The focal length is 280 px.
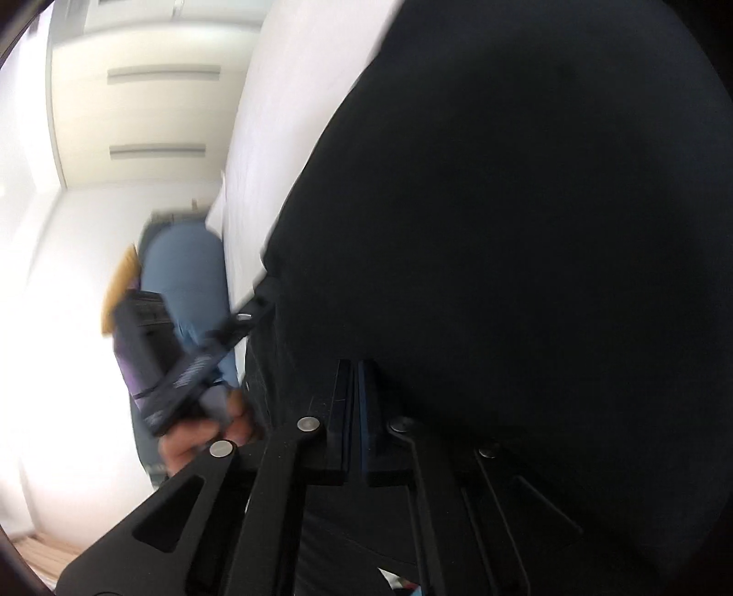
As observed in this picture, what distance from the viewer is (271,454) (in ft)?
0.216

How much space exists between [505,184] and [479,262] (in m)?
0.029

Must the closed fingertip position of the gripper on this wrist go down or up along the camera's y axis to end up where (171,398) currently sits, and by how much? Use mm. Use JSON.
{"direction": "down", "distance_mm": 33}

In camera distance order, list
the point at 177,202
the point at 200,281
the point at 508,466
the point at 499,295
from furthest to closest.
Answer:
the point at 177,202 → the point at 200,281 → the point at 499,295 → the point at 508,466

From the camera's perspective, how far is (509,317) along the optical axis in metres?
0.085

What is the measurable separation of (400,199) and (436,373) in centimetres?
7.7

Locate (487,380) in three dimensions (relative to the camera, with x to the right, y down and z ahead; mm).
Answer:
(45, 29, 92)

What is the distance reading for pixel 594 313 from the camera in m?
0.060

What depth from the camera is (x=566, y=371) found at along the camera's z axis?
0.068m

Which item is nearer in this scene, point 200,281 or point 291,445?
point 291,445

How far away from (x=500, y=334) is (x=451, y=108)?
0.293 ft

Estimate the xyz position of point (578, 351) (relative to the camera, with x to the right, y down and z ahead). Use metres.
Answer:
(0.064, 0.015, 0.065)

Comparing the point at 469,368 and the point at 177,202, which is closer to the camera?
the point at 469,368

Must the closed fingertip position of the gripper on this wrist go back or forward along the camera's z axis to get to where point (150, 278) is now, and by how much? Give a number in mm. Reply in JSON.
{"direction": "forward", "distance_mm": 839}

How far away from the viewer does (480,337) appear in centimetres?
9.4

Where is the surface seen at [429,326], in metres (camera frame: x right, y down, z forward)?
(0.027, 0.011, 0.112)

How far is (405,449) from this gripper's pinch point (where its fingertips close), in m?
0.055

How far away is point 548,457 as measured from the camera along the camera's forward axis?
2.69 inches

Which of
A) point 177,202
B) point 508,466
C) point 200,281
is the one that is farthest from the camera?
point 177,202

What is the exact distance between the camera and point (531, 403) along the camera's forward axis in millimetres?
78

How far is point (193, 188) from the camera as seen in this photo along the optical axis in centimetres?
244.0

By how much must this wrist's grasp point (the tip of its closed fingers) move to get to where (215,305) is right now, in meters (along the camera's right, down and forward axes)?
(-0.513, -0.016, 0.779)

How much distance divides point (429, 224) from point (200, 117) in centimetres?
270.0

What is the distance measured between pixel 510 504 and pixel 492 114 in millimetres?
122

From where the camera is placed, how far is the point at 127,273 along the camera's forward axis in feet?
3.240

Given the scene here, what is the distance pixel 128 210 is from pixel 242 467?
10.268 feet

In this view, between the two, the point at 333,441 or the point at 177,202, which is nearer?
the point at 333,441
